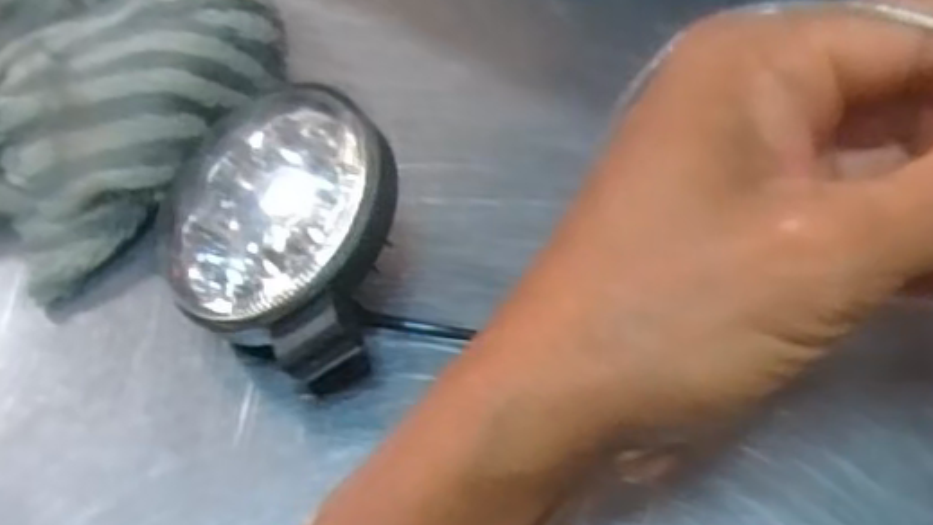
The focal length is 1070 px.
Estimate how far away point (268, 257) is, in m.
0.301
